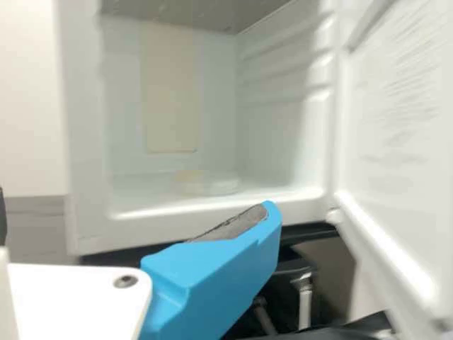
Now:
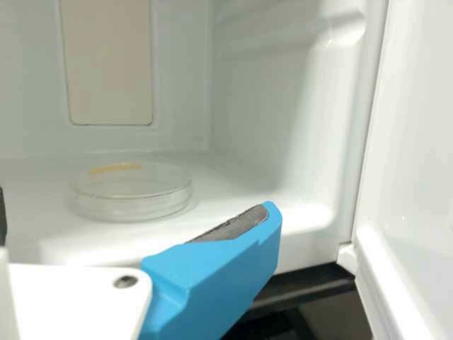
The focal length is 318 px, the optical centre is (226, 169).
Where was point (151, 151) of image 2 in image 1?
[196, 170]
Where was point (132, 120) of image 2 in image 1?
[184, 149]
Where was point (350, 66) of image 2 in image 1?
[324, 110]
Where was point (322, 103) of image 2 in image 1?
[311, 130]
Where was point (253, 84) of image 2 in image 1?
[268, 122]
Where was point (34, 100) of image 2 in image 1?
[123, 137]
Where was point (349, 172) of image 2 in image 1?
[328, 167]
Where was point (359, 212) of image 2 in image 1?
[336, 189]
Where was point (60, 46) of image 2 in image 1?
[141, 102]
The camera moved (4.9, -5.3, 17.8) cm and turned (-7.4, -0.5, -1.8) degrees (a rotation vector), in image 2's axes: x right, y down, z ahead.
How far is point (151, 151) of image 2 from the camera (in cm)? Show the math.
Same point in image 1: (196, 170)
Lens distortion: small
Corrected for the turn = (196, 170) rotated by (7.4, 0.5, 1.8) degrees = (199, 128)
Shift in x = 199 - 151 = 48 px
Pixels from centre = 199 - 226 = -27 px
Depth = (focal length × move right - pixels from centre × move ahead) / shift = (318 × 4.9 - (-27) × 17.8) / 48 = (1558.2 - (-480.6)) / 48 = 2038.8 / 48 = 42.5 cm
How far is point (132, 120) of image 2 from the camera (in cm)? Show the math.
Same point in image 1: (184, 149)
Lens distortion: small
Corrected for the turn = (184, 149) rotated by (7.4, 0.5, 1.8) degrees = (187, 106)
Shift in x = 187 - 132 = 55 px
Pixels from centre = 187 - 226 = -39 px
Depth = (focal length × move right - pixels from centre × move ahead) / shift = (318 × 4.9 - (-39) × 17.8) / 55 = (1558.2 - (-694.2)) / 55 = 2252.4 / 55 = 41.0 cm
